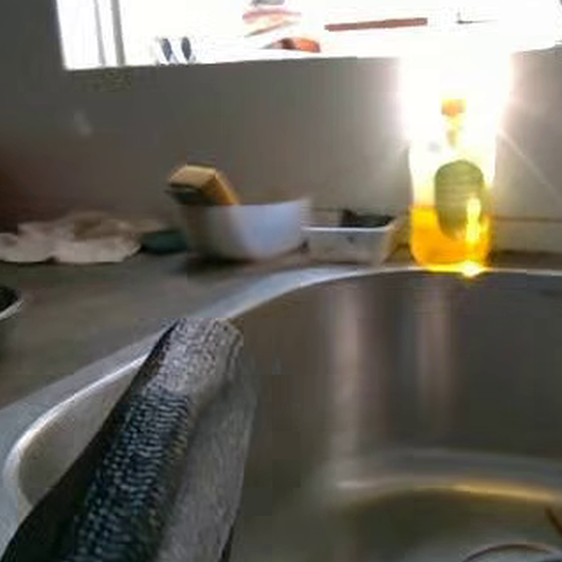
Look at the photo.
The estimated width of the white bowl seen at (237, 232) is 2.0 in.
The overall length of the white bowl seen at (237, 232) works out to 4.5 in.
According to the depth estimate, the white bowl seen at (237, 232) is 25.8 in from the camera.
